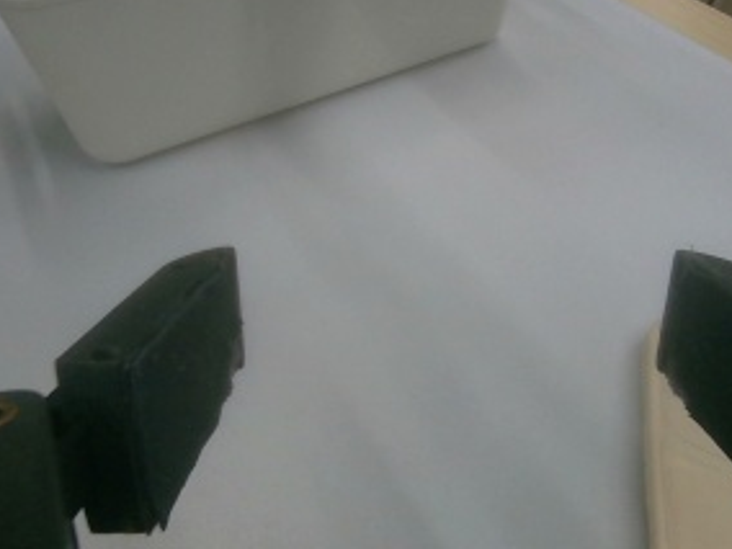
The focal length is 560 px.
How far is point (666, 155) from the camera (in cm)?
30.2
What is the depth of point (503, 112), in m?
0.324
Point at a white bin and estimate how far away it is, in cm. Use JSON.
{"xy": [186, 29], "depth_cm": 24.9}
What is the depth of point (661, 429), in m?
0.201
